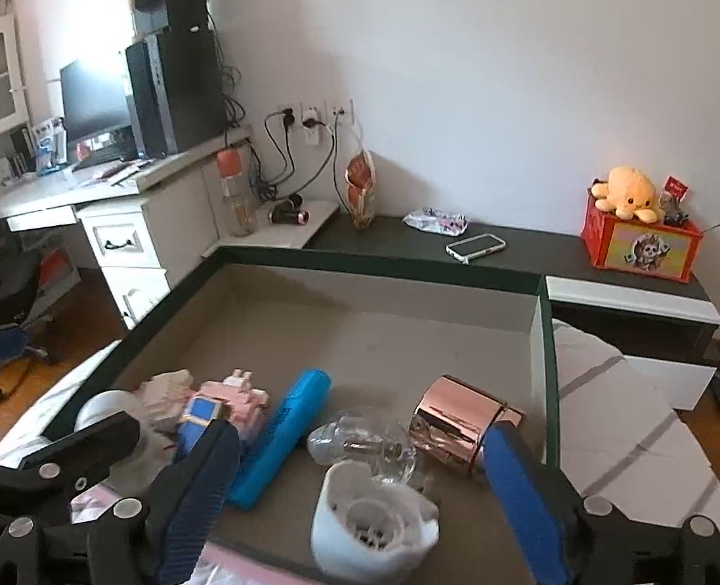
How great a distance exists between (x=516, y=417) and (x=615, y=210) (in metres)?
0.943

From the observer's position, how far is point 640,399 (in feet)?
0.758

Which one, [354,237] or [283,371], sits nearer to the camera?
[283,371]

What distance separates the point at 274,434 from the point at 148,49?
1.108m

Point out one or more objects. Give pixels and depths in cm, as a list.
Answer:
- box (547, 372): 20.7 cm

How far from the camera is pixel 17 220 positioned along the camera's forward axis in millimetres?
1064

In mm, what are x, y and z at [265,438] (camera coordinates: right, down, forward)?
(-55, 83, 218)

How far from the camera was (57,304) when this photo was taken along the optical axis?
1.832m

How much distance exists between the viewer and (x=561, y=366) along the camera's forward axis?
0.265m

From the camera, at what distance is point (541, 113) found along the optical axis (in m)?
0.981

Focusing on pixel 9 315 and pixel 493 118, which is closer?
pixel 493 118

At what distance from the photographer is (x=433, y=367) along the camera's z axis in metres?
0.280

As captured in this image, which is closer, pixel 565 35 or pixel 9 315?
pixel 565 35

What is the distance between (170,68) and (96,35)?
0.817 m

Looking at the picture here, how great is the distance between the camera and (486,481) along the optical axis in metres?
0.193

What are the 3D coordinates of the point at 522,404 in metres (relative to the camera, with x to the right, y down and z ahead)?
(0.106, 0.072, 0.242)

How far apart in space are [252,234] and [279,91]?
1.552 feet

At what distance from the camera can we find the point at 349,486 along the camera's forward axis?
0.515 feet
